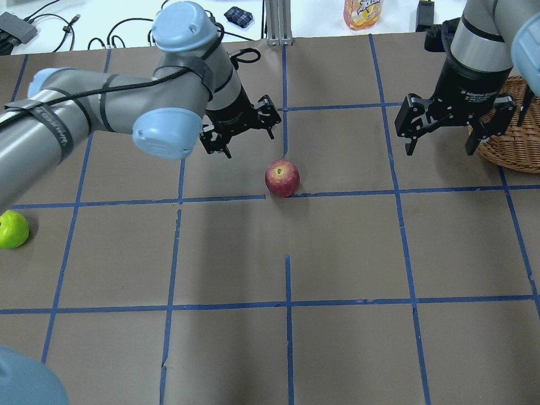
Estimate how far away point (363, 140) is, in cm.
93.5
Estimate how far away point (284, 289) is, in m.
0.797
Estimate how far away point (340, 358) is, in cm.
74.1
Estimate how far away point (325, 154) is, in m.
0.925
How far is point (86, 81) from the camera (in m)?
0.483
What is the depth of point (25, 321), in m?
0.801
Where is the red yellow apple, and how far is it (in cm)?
(282, 176), 83.0 cm
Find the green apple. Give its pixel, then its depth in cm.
(10, 230), 81.9 cm
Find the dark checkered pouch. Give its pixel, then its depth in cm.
(241, 18), 121.0 cm
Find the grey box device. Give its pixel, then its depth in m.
(23, 31), 1.229 m
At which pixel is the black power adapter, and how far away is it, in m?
(425, 9), 1.173 m
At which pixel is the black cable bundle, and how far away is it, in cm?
(115, 37), 118.7 cm
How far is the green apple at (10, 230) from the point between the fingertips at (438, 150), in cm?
84.3
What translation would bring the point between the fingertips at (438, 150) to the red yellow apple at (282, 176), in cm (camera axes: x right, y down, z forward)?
-23.9, 2.5, 22.3
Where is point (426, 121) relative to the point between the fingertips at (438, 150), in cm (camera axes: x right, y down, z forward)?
-3.9, -3.4, -5.4
